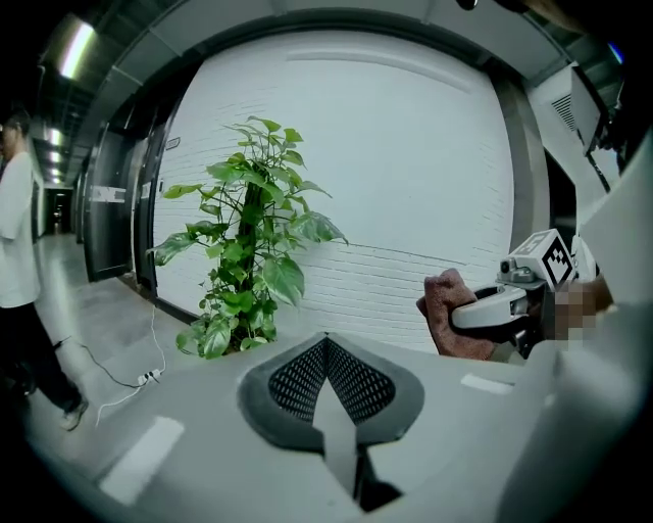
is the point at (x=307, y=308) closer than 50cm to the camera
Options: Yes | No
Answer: No
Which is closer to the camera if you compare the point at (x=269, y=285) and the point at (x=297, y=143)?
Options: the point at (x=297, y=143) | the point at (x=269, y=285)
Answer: the point at (x=269, y=285)
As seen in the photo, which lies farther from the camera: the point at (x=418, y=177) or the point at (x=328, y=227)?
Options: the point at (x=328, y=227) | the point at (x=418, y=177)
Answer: the point at (x=418, y=177)
